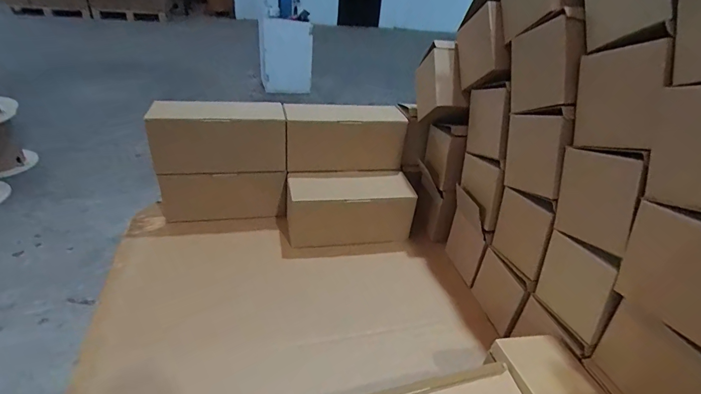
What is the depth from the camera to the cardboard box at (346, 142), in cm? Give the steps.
Opposite edges: (286, 136), (406, 136)
True span parallel to the image plane ≈ 21.9 cm
Span in the image = 406 − 286 = 120 px
Focal length ≈ 380 px
Depth = focal length × true span ÷ span in the image = 380 × 21.9 ÷ 120 = 69.3 cm
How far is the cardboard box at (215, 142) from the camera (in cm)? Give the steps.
Opposite edges: (147, 136), (285, 134)
True span parallel to the image plane ≈ 24.3 cm
Span in the image = √((285 − 147)² + (136 − 134)²) = 138 px
Depth = focal length × true span ÷ span in the image = 380 × 24.3 ÷ 138 = 66.9 cm
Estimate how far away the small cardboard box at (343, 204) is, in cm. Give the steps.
Opposite edges: (286, 211), (415, 207)
True span parallel to the image plane ≈ 23.0 cm
Span in the image = √((415 − 286)² + (211 − 207)²) = 129 px
Depth = focal length × true span ÷ span in the image = 380 × 23.0 ÷ 129 = 67.8 cm
